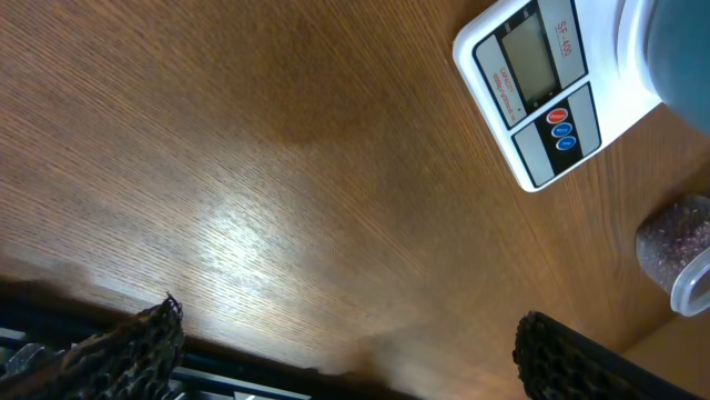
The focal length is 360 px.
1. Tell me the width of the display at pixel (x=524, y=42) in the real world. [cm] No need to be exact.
2
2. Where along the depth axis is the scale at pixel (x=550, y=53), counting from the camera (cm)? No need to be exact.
20
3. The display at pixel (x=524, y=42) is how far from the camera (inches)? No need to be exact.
8
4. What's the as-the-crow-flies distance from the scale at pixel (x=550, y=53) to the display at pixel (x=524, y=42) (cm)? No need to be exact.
2
